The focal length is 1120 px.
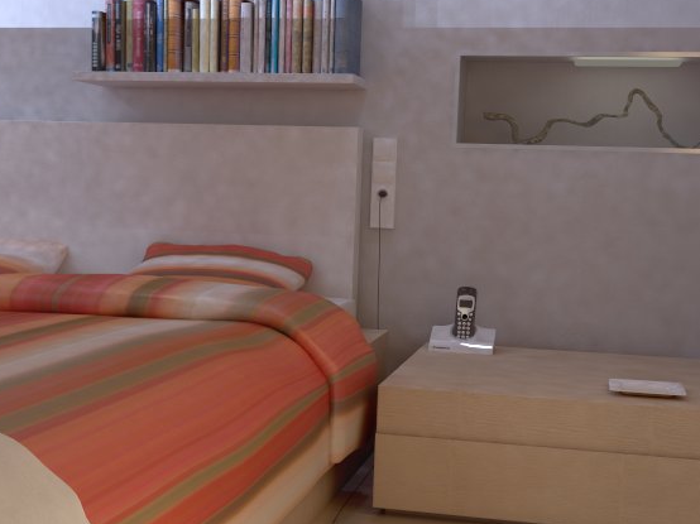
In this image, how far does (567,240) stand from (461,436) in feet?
3.47

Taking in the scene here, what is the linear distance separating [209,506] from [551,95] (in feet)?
8.14

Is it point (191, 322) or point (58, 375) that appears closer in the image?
point (58, 375)

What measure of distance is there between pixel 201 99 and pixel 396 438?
1551 mm

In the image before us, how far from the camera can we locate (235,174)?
365 cm

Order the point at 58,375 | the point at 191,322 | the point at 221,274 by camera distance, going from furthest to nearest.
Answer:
the point at 221,274 > the point at 191,322 > the point at 58,375

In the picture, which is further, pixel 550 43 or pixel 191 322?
pixel 550 43

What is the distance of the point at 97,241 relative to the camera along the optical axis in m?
3.76

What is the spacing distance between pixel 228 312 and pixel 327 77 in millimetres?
1084

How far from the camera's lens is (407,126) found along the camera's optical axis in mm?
3624

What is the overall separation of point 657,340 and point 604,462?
0.98 meters

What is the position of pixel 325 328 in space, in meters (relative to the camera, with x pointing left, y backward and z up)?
(0.06, -2.67, -0.16)

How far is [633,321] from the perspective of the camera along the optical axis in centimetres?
351

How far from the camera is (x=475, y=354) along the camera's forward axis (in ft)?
10.9

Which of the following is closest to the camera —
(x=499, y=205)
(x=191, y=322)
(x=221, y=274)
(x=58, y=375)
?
(x=58, y=375)

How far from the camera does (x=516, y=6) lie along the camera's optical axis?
11.6 ft

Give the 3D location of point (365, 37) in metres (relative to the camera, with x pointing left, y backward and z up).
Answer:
(-0.05, -3.64, 0.71)

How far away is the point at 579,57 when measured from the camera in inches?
143

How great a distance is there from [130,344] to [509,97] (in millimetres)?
2086

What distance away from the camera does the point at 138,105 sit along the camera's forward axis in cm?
381

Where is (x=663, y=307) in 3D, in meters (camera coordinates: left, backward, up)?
(-0.97, -3.49, -0.14)

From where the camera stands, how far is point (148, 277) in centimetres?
286
